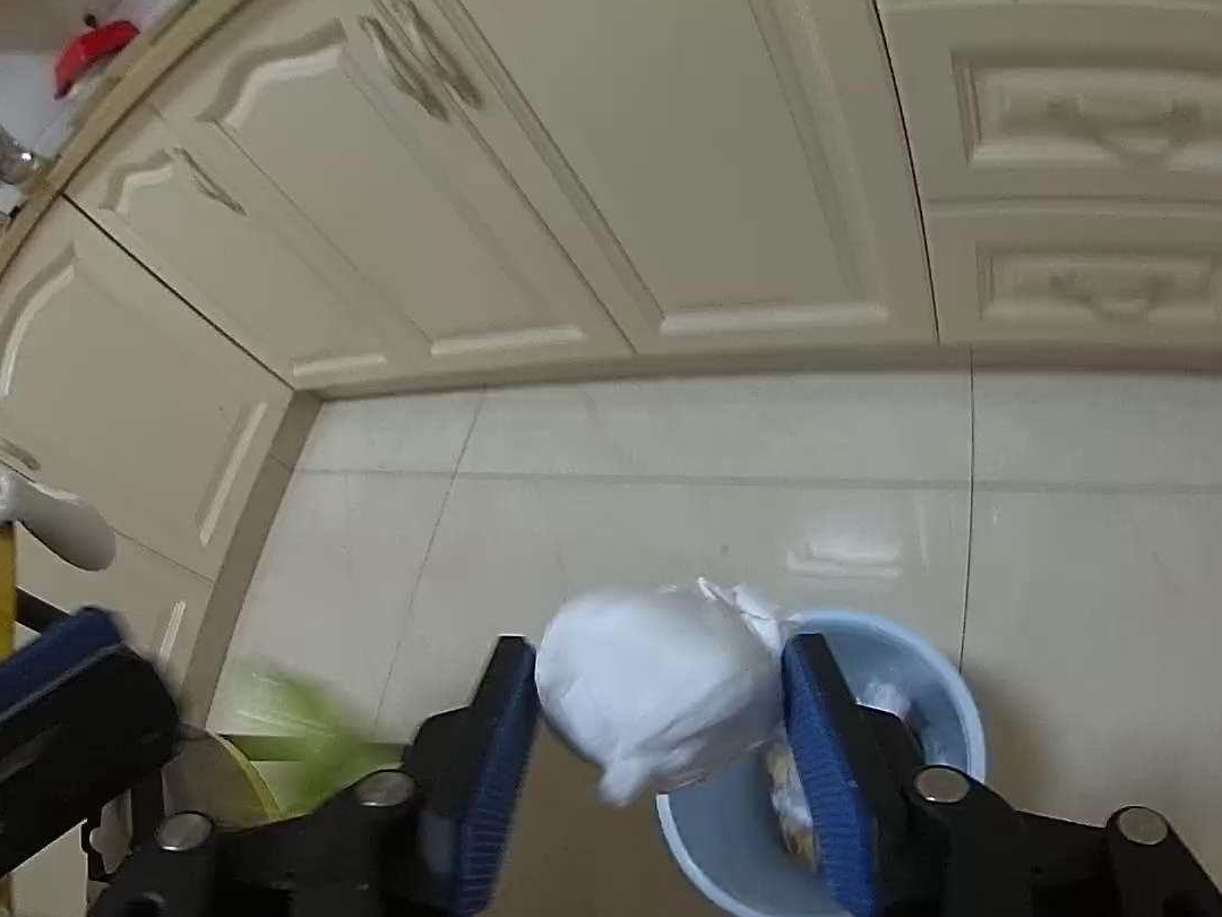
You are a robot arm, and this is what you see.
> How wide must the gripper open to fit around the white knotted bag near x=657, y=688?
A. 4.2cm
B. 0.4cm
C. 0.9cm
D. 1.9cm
A. 4.2cm
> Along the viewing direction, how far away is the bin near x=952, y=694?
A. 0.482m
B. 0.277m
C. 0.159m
A. 0.482m
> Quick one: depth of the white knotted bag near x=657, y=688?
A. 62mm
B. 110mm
B. 110mm
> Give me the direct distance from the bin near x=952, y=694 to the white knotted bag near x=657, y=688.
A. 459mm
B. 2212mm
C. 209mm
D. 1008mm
A. 459mm
